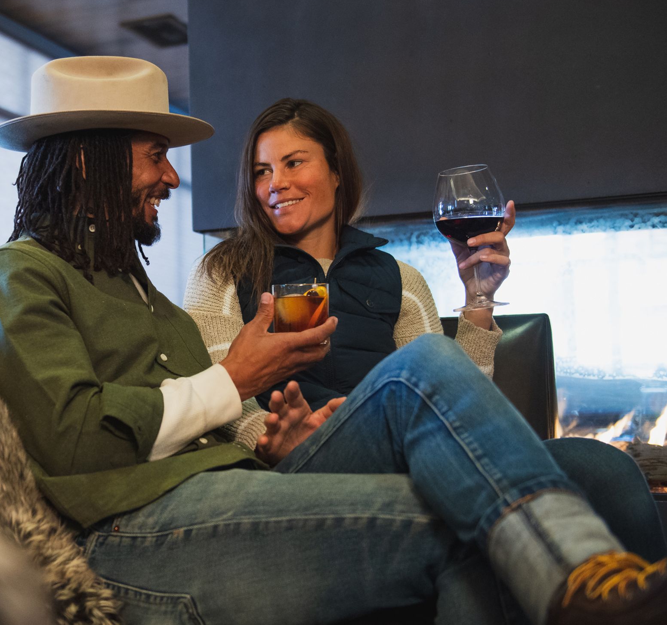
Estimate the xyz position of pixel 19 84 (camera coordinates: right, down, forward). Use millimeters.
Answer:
(-2063, -1494, 5281)

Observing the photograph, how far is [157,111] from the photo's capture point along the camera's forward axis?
1595mm

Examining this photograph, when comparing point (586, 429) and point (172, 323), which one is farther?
point (586, 429)

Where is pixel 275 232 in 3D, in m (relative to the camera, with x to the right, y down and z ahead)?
(-0.15, -0.21, 2.10)

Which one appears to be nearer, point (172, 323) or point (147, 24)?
point (172, 323)

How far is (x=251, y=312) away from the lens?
189 cm

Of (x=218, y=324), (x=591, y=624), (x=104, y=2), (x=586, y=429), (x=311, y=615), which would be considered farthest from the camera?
(x=104, y=2)

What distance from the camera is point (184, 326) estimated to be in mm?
1539

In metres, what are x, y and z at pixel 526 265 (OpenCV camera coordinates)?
(0.68, -0.16, 2.87)

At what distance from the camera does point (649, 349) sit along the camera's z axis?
2.74m

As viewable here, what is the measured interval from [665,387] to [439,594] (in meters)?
1.94

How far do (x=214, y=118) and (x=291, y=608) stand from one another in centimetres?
240

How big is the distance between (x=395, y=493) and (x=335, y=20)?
7.69ft

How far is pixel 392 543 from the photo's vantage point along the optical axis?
3.33 ft

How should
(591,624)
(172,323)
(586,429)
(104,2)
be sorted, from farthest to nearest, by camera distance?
(104,2), (586,429), (172,323), (591,624)

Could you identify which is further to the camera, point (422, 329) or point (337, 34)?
point (337, 34)

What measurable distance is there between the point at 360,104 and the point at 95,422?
2113mm

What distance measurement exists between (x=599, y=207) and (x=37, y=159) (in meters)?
1.91

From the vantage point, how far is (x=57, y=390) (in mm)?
1077

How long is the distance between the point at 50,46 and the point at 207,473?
16.9 ft

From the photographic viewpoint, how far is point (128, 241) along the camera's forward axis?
1.44 m

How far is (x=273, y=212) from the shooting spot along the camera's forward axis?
2074mm

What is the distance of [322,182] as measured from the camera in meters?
2.11
